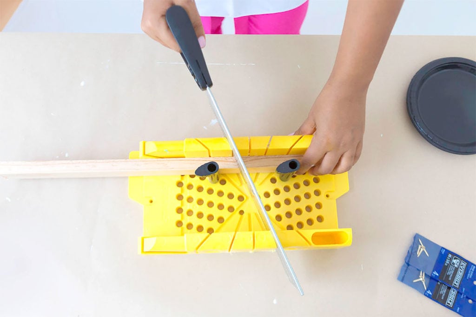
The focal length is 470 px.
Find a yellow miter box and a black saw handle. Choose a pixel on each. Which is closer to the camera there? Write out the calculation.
Yellow miter box: pixel (232, 202), depth ≈ 75.1 cm
Black saw handle: pixel (189, 45), depth ≈ 65.0 cm
Compare the depths: 65.0 < 75.1
Closer: black saw handle
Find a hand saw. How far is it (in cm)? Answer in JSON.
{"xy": [205, 84], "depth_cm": 67.2}
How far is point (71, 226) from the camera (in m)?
0.767
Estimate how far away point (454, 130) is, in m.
0.826
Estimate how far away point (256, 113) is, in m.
0.836
